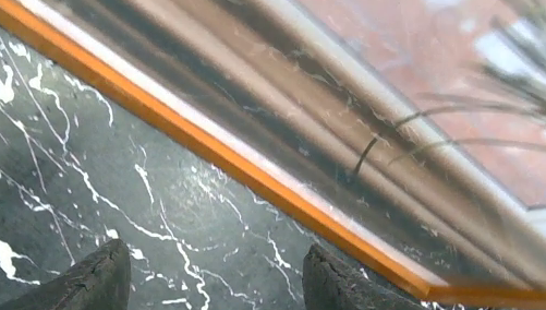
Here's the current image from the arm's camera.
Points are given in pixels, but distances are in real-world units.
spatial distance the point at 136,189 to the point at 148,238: 3 centimeters
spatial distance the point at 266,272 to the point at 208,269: 5 centimeters
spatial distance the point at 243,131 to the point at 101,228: 11 centimeters
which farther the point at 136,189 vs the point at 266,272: the point at 266,272
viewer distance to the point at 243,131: 31 centimeters
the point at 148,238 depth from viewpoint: 31 centimeters
